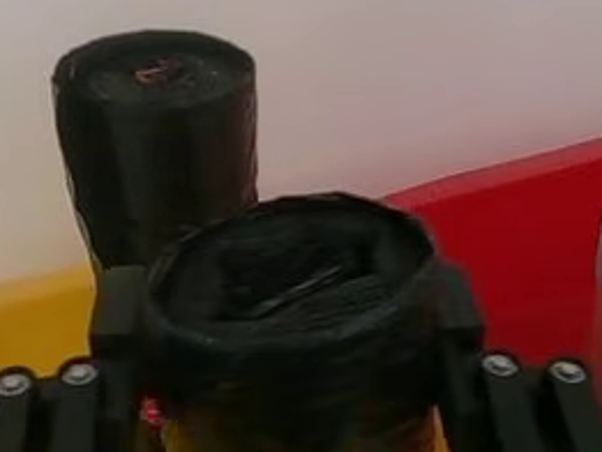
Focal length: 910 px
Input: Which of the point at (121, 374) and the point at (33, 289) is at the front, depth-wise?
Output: The point at (121, 374) is closer to the camera.
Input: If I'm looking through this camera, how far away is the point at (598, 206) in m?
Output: It's about 0.385 m away.
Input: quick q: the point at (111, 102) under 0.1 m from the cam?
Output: No.
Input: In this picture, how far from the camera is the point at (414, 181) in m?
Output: Its depth is about 0.396 m.
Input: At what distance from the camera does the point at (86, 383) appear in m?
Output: 0.151 m.
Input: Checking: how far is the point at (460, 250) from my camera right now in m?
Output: Maybe 0.365 m.
